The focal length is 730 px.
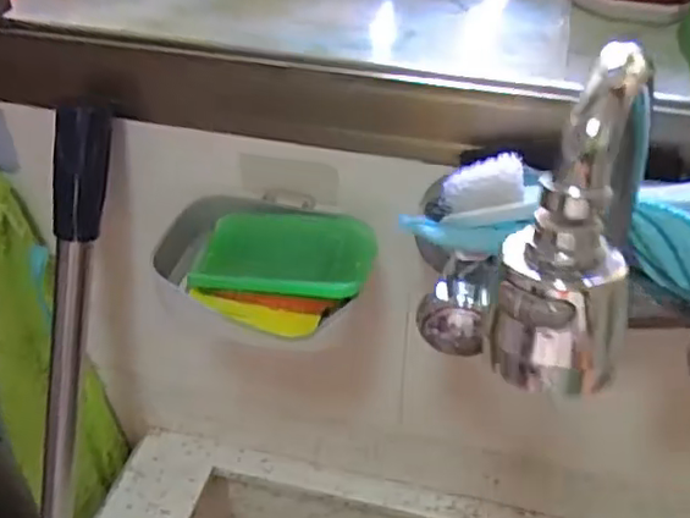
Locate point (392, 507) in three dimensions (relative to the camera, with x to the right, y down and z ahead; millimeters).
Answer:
(43, 223, 657)

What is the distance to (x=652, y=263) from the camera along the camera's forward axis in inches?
15.09

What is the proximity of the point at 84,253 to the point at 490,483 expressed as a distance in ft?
1.241

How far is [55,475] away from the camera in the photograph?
0.583 m

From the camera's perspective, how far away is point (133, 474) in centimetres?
67.2

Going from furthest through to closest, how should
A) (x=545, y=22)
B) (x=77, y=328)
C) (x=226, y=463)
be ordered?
(x=226, y=463)
(x=545, y=22)
(x=77, y=328)

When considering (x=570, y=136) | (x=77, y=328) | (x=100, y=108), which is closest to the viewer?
(x=570, y=136)

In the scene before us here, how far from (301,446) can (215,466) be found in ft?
0.289

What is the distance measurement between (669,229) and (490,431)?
290 mm

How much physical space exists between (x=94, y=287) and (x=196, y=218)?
0.190 meters

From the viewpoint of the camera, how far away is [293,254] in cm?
45.1

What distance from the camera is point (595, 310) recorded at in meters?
0.262

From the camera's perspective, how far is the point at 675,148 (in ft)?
1.366

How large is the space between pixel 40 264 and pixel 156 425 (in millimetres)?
215

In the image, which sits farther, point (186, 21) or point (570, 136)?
point (186, 21)

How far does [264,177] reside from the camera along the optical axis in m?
0.494

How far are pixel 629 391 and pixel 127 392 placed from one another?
446 millimetres

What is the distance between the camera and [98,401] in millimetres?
704

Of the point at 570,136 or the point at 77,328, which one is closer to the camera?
the point at 570,136

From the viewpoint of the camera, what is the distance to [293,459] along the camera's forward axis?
0.668 m

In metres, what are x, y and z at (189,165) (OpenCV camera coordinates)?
(-0.107, -0.064, 0.506)

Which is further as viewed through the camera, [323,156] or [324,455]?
[324,455]

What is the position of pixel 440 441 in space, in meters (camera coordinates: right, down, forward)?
(0.081, 0.155, 0.619)
